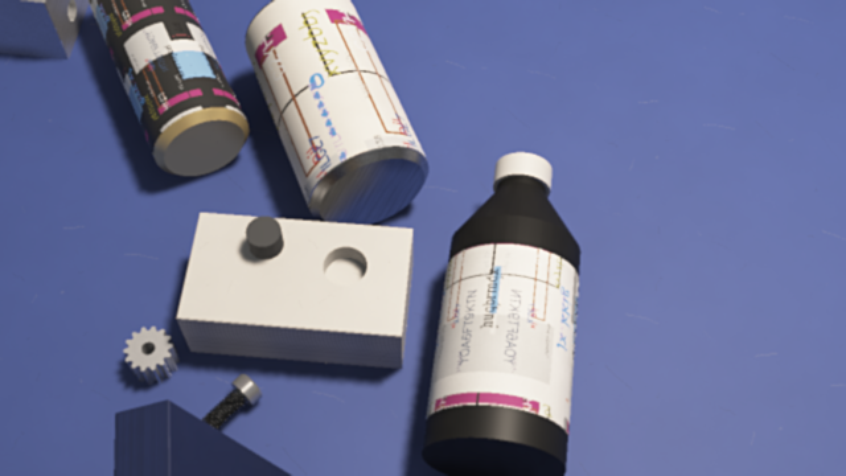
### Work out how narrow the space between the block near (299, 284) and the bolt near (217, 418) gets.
14 mm

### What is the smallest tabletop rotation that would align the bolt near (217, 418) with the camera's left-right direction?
47°

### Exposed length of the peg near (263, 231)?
13 mm

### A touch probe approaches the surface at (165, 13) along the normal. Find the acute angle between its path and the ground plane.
70°

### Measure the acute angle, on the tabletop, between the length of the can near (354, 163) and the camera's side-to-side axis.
68°

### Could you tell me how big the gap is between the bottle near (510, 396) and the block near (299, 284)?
17 mm

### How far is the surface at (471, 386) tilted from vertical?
65°

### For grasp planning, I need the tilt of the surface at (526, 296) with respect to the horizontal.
11°

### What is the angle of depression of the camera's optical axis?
60°

